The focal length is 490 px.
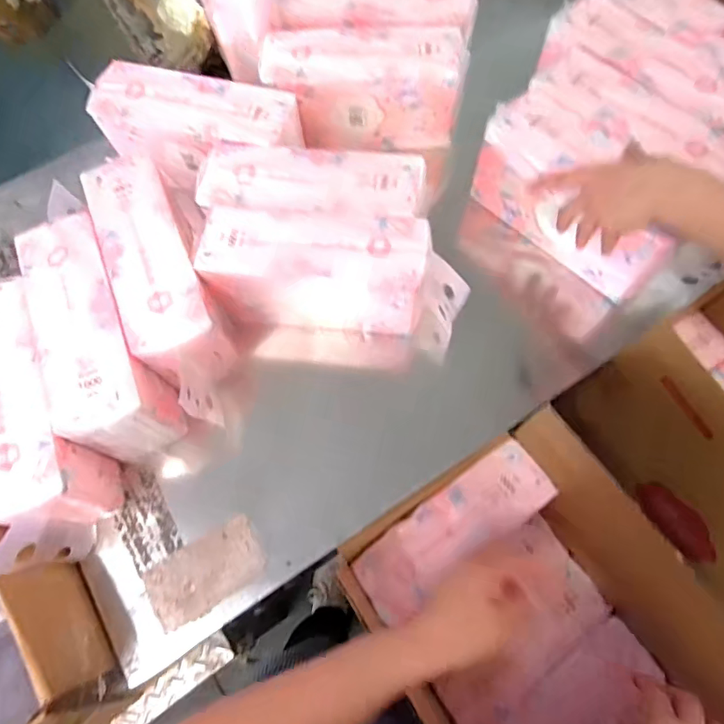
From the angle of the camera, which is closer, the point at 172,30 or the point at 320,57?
the point at 320,57

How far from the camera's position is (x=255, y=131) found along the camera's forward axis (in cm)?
60.3

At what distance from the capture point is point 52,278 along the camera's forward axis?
1.779 ft

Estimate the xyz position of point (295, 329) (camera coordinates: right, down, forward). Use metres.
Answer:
(-0.086, -0.043, 0.642)

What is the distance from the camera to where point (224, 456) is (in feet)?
2.38

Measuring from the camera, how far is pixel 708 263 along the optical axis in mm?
552

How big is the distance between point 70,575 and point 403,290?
47.9 cm

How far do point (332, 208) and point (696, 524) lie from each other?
2.024ft

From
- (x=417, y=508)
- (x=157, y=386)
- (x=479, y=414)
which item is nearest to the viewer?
(x=157, y=386)

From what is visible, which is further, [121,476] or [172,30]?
[172,30]

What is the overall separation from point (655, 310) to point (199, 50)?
745 millimetres

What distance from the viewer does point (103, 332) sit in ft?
1.70

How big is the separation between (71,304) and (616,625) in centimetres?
77.4

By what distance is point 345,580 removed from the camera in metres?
0.58

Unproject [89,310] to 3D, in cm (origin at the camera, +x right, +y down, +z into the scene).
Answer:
(-29.1, -5.5, 52.9)

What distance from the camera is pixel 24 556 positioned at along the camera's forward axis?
0.47 m

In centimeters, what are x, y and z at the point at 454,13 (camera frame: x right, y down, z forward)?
(12.0, -45.3, 64.2)

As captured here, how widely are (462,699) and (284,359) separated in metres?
0.49

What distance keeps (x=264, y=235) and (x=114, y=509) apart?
14.07 inches

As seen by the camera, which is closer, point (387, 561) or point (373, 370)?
point (387, 561)

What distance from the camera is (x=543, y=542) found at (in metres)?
0.70

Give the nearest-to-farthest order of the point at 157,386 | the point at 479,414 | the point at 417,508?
the point at 157,386
the point at 417,508
the point at 479,414

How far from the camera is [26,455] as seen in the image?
1.553 ft
